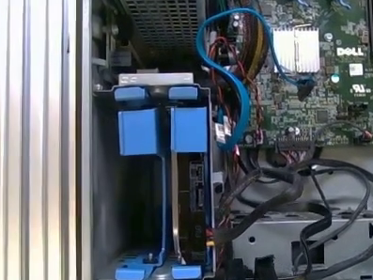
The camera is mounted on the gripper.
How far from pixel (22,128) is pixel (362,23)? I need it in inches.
14 in
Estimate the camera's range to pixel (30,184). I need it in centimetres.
37 cm
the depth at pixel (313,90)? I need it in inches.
14 in
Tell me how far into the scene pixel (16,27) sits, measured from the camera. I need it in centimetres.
39 cm
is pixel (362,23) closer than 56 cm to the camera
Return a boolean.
true
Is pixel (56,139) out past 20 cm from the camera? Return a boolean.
true
